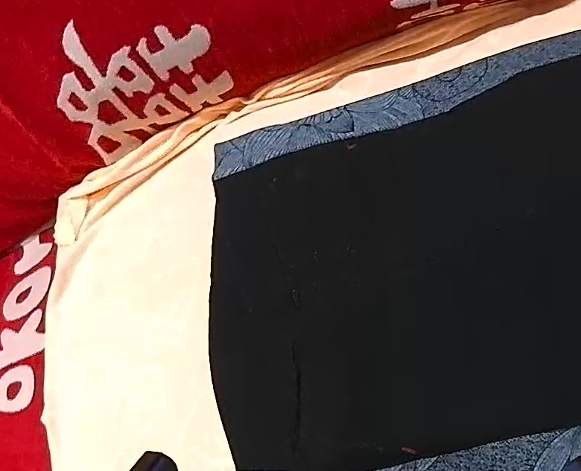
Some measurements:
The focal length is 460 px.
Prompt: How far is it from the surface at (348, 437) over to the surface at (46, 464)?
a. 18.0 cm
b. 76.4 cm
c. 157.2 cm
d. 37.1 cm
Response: d

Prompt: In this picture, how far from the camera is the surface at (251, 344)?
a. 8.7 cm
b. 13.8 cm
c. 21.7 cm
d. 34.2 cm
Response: d

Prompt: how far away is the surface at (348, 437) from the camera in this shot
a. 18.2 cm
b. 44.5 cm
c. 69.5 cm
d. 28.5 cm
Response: d

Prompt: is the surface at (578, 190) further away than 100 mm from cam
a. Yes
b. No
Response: a

